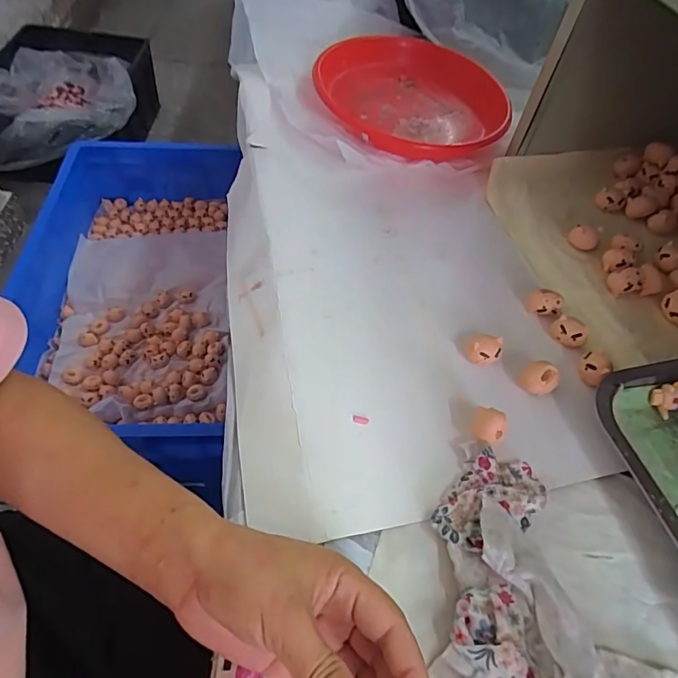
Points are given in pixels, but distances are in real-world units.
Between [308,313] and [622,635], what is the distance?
0.32 m

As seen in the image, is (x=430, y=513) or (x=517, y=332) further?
(x=517, y=332)

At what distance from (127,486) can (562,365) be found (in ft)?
1.13

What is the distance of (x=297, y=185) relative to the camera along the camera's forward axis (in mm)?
504

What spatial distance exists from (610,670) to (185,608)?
25.0 centimetres

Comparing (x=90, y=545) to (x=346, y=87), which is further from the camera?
(x=346, y=87)

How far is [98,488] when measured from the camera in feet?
0.94

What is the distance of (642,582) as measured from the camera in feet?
1.04

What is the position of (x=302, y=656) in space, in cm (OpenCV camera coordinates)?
(-1.7, 14.8, 22.4)

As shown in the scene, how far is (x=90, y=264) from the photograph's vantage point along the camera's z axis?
0.93 meters

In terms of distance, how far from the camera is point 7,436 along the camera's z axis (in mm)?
297

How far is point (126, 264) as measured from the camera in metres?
0.94

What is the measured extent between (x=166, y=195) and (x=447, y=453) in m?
0.92

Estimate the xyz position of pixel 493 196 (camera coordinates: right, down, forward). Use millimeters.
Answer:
(168, -155, 524)

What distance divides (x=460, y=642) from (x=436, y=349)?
0.710 feet

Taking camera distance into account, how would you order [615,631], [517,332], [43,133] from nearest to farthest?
[615,631]
[517,332]
[43,133]

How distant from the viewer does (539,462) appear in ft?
1.17

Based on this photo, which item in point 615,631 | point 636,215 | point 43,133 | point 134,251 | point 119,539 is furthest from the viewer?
point 43,133

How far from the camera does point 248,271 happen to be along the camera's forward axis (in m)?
0.45

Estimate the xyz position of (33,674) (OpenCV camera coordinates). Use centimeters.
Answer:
(-19.7, 21.6, 30.9)

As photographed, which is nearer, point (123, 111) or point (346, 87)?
point (346, 87)

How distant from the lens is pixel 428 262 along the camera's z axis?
1.558ft

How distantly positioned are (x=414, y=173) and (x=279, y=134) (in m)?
0.16
